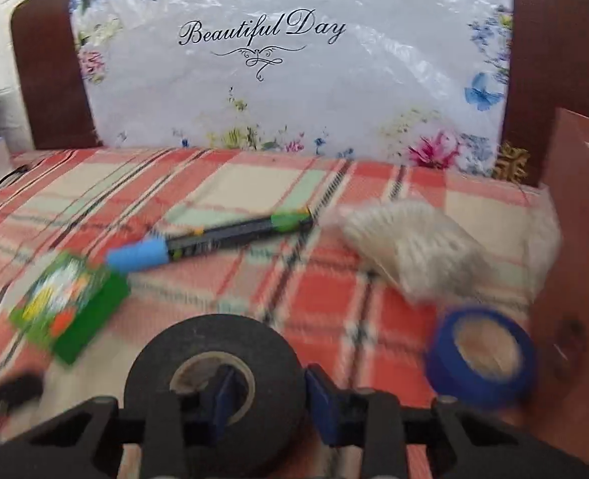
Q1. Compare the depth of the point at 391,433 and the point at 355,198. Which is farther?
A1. point at 355,198

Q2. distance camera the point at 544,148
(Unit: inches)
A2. 12.0

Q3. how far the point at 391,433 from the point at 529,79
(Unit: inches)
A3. 13.6

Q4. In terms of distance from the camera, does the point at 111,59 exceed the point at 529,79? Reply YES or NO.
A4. YES

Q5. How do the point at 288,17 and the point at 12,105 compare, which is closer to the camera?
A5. point at 288,17

